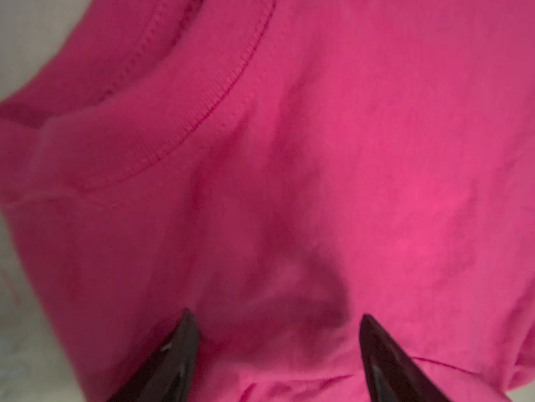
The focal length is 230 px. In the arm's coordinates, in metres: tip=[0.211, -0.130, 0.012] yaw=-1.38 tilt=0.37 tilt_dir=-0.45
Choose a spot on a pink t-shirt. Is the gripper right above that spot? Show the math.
Pink t-shirt: pixel (287, 160)
Spot straight below the gripper: (274, 320)
Error right in the image ≈ 0.005 m
Error up in the image ≈ 0.061 m
Image right, in the arm's axes = (cos(yaw), sin(yaw)) = (cos(-1.38), sin(-1.38)) = (0.190, -0.982)
Image up, in the arm's axes = (-sin(yaw), cos(yaw)) = (0.982, 0.190)
Move = error right · image right + error up · image up = 0.005 · (0.190, -0.982) + 0.061 · (0.982, 0.190) = (0.061, 0.007) m
Target = tip + move = (0.211, -0.130) + (0.061, 0.007) = (0.272, -0.123) m
Distance to move = √(0.061² + 0.007²) = 0.061 m
Lined up (within 0.02 m)? 0.061 ≥ 0.02, so no
